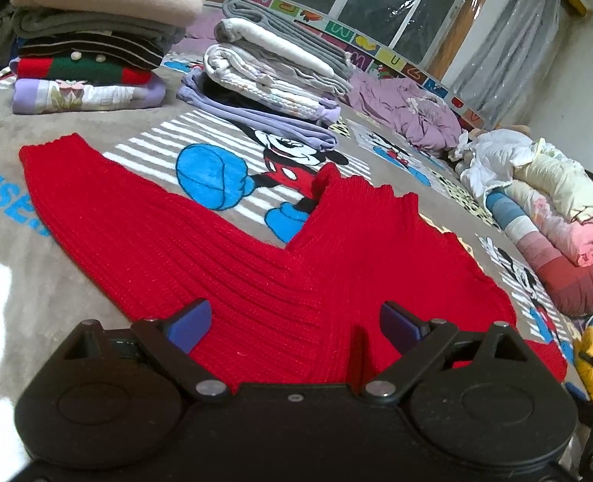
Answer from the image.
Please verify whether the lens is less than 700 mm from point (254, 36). Yes.
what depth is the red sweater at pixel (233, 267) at Around 161 mm.
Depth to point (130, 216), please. Around 155 mm.
